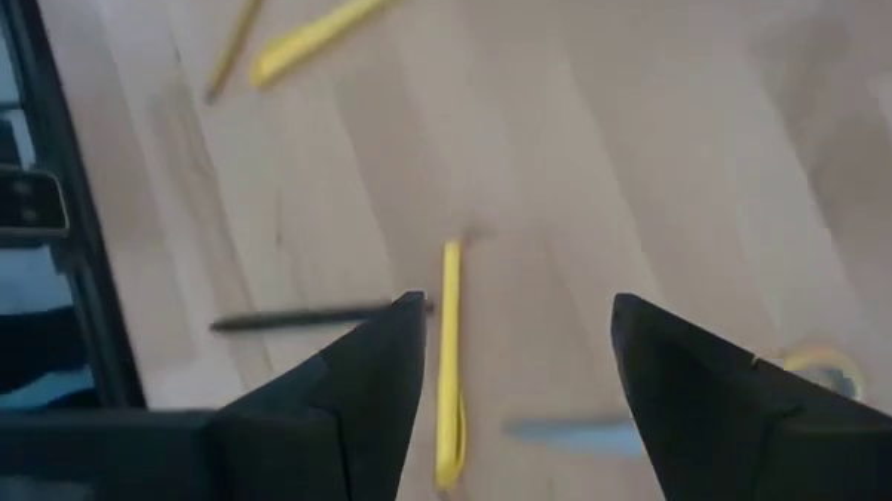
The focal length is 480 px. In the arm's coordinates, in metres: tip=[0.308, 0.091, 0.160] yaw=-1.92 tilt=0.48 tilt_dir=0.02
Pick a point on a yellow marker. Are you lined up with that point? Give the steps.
Yellow marker: pixel (299, 43)
Spot straight below the gripper: (545, 288)
Gap right in the image ≈ -0.152 m
Gap up in the image ≈ 0.152 m
Image right, in the arm's axes = (cos(yaw), sin(yaw)) = (cos(-1.92), sin(-1.92)) = (-0.342, -0.940)
Image up, in the arm's axes = (-sin(yaw), cos(yaw)) = (0.940, -0.342)
Move = gap right × image right + gap up × image up = -0.152 × (-0.342, -0.940) + 0.152 × (0.940, -0.342) = (0.195, 0.091) m
Goal = tip + move = (0.308, 0.091) + (0.195, 0.091) = (0.503, 0.182) m
Distance to move = √(0.195² + 0.091²) = 0.215 m
Lined up (within 0.02 m)? 0.215 ≥ 0.02, so no
